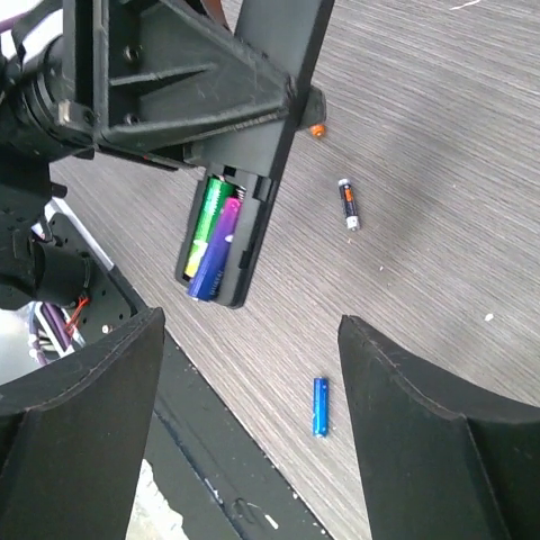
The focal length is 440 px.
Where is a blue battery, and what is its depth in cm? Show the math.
Position in the image: (318, 407)
Edge pixels: (320, 377), (320, 437)
Apparent span = 437 - 377 = 60 px
Physical span ≈ 4.3 cm
Distance from the camera = focal length × physical span / apparent span = 440 × 4.3 / 60 = 31.5 cm
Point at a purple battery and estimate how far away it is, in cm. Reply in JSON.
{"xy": [221, 242], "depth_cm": 17.9}
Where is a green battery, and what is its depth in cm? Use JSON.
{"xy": [213, 207], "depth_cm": 18.3}
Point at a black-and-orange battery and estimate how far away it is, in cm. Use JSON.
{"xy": [347, 204], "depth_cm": 34.4}
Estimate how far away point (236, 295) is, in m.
0.181
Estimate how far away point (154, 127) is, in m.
0.175
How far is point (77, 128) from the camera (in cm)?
18.5
